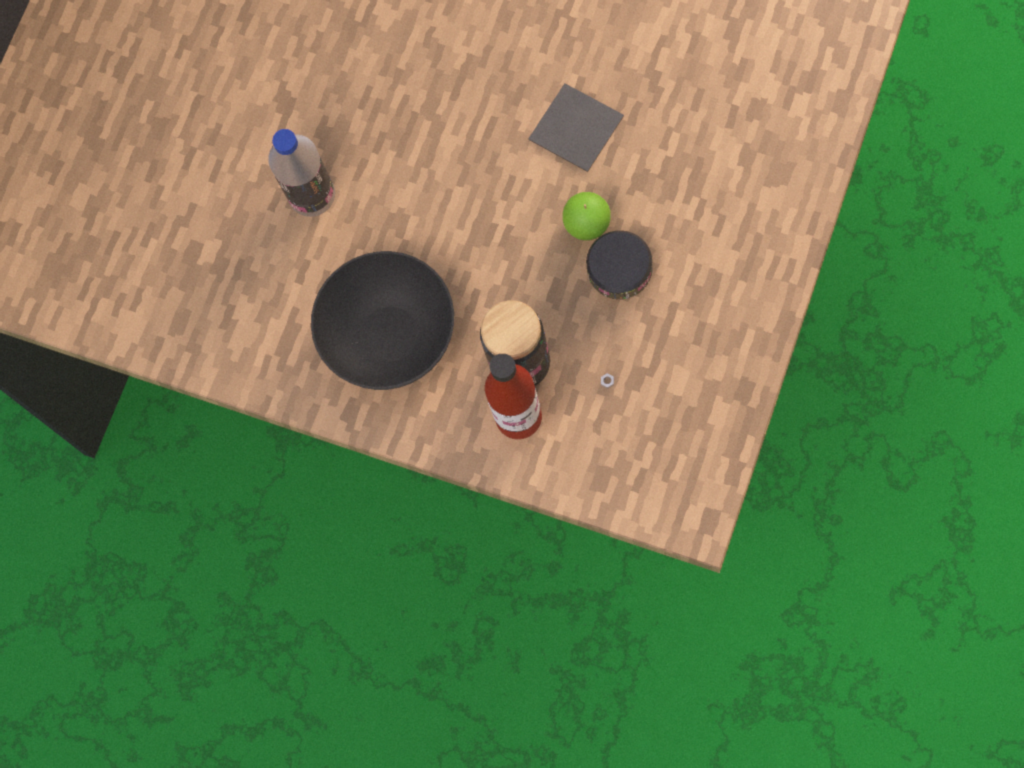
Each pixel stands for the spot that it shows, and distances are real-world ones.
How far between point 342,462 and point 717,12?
118.5cm

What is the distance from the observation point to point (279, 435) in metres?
3.348

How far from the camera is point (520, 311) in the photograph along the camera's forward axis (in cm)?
226.6

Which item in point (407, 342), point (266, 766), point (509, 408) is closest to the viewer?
point (509, 408)

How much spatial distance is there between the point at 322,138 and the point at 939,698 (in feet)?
4.701

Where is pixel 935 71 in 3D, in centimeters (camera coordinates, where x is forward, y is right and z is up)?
(343.2, 78.0, 57.6)

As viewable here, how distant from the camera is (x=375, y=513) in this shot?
10.804 ft

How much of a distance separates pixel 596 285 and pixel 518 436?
22.0 centimetres

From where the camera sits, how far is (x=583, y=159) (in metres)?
2.467

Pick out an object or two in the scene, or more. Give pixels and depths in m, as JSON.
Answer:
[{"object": "bottle", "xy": [301, 173], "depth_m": 2.355}]

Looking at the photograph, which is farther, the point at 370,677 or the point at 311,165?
the point at 370,677

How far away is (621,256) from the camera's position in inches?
94.18

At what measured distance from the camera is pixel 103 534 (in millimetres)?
3325

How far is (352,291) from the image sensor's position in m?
2.422

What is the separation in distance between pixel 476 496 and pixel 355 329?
35.88 inches

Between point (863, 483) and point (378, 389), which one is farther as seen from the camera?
point (863, 483)

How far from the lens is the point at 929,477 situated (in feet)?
10.585

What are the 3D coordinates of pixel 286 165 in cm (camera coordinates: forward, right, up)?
(234.3, -28.3, 27.5)
